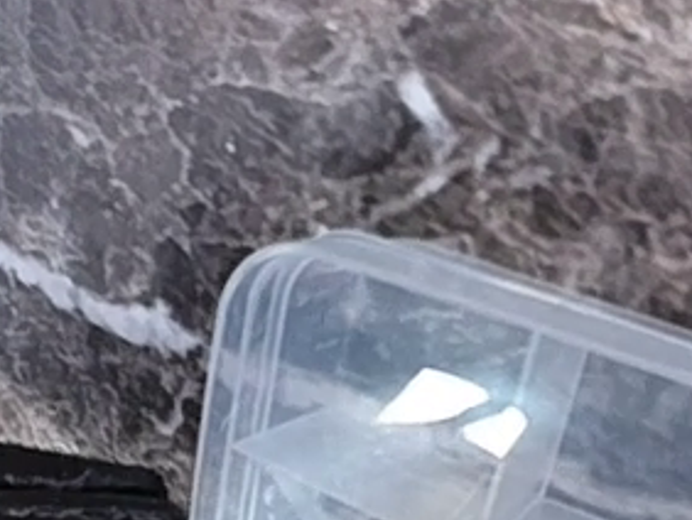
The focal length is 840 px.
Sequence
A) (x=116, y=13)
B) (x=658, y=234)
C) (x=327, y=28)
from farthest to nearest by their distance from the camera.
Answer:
(x=116, y=13)
(x=327, y=28)
(x=658, y=234)

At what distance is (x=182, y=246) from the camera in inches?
4.82

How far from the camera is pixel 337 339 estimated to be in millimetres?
109

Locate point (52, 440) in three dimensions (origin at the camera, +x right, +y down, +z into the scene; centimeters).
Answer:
(-5.4, 3.2, 14.6)

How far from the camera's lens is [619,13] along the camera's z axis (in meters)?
0.09

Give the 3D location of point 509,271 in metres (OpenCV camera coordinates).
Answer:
(0.019, 0.001, 0.096)

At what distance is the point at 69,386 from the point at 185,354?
0.099ft

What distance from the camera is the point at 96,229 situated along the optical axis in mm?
133

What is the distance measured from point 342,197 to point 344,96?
13 millimetres

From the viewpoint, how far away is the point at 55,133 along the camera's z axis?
137 millimetres

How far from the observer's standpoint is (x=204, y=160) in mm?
119

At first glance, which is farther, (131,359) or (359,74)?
(131,359)

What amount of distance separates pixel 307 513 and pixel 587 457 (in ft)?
0.14

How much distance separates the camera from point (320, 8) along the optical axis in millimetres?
107

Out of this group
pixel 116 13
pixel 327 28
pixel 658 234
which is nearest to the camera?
pixel 658 234

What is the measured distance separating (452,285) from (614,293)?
20mm

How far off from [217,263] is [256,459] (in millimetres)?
29

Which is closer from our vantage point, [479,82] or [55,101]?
[479,82]

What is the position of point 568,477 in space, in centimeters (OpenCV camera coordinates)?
(2.5, 2.5, 9.2)

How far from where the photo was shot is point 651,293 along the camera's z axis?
3.40 inches

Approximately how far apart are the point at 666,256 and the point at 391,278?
0.110ft

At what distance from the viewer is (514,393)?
0.10 m

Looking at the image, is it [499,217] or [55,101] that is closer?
[499,217]
